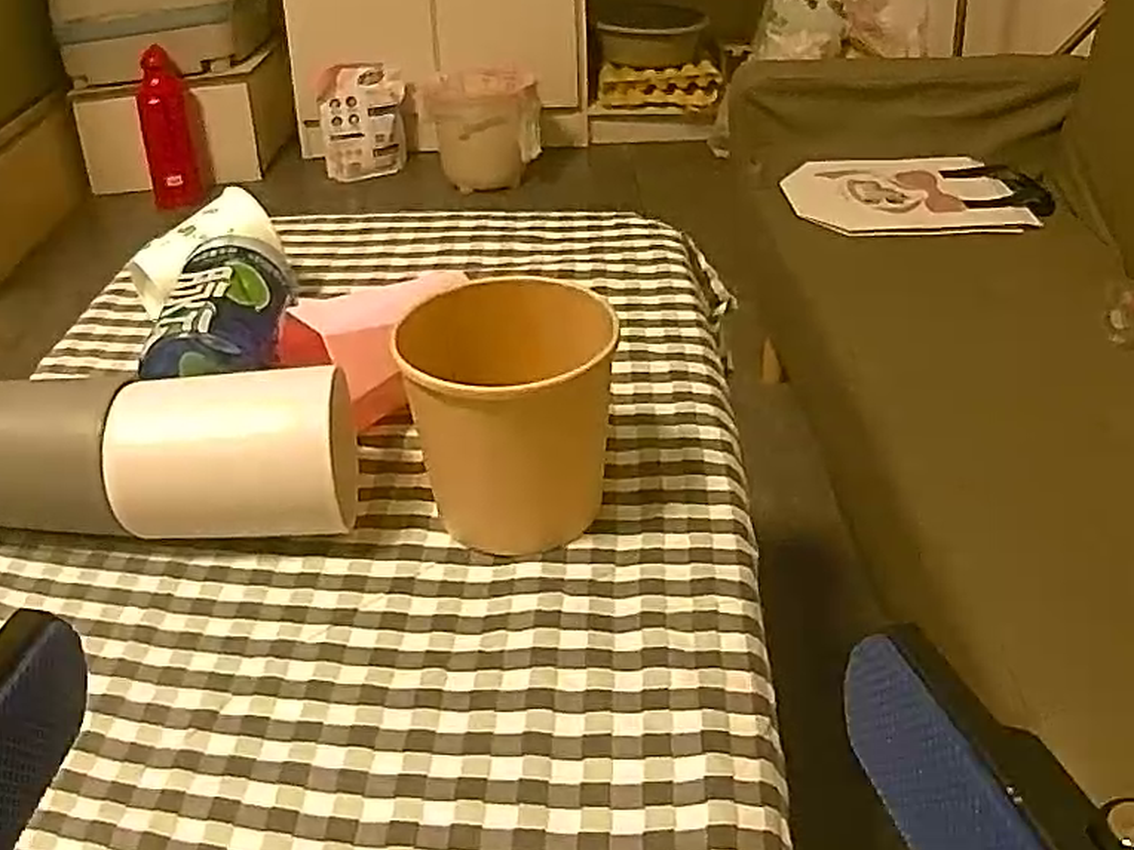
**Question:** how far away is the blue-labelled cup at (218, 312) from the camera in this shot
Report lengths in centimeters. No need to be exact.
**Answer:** approximately 43 centimeters

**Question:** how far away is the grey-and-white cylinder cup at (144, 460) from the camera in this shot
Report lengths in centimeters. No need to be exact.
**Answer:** approximately 35 centimeters

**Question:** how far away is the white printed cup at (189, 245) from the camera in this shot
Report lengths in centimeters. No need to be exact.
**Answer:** approximately 52 centimeters

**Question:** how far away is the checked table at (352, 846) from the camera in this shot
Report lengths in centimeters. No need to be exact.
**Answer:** approximately 26 centimeters

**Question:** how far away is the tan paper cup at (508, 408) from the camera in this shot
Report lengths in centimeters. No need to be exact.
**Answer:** approximately 33 centimeters

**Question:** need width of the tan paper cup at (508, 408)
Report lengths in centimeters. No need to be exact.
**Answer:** approximately 8 centimeters

